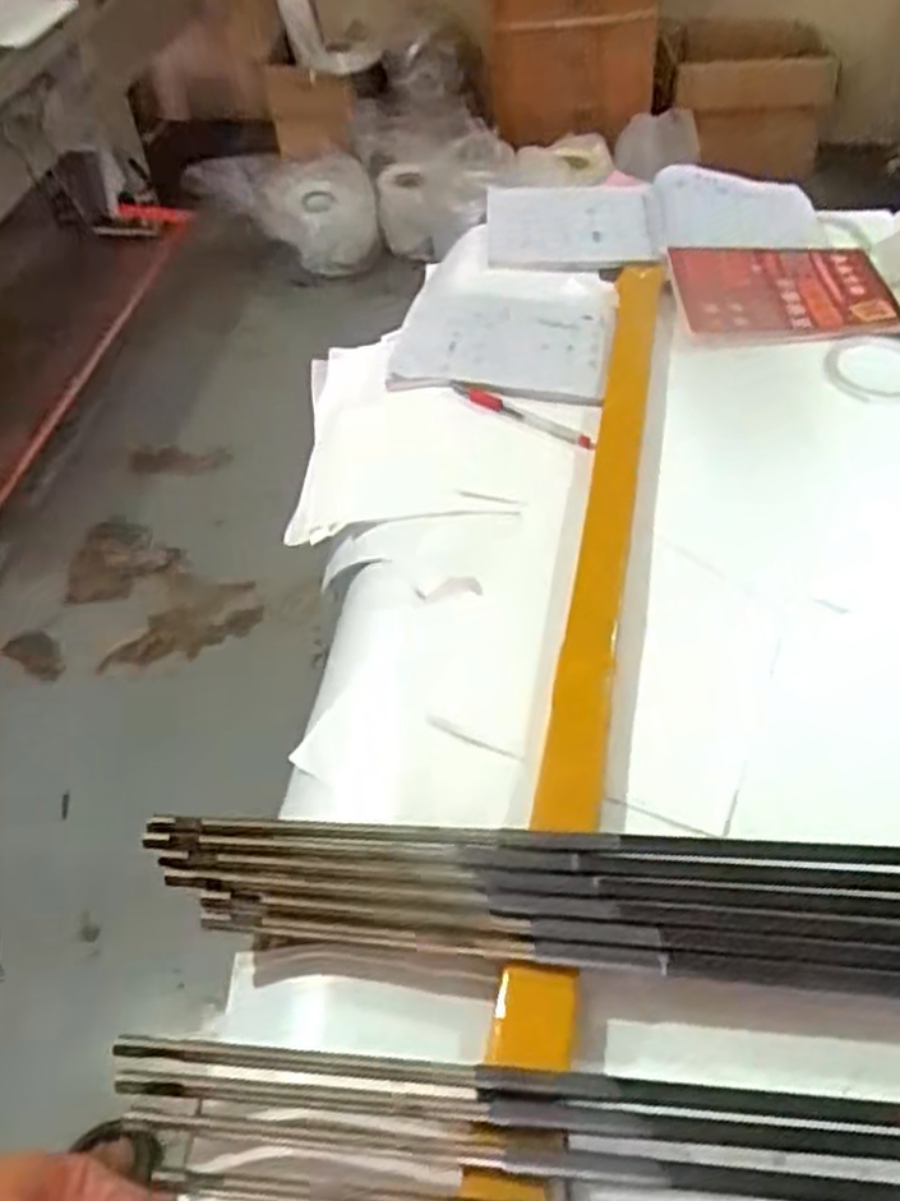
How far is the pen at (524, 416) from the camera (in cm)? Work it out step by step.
Opposite edges: (455, 387), (595, 446)
Actual size across the view ≈ 12.6 cm
Size in pixels = √((595 - 455)² + (446 - 387)²) = 152 px
Focal length ≈ 920 px
Distance = focal length × actual size / size in pixels = 920 × 12.6 / 152 = 76.3 cm
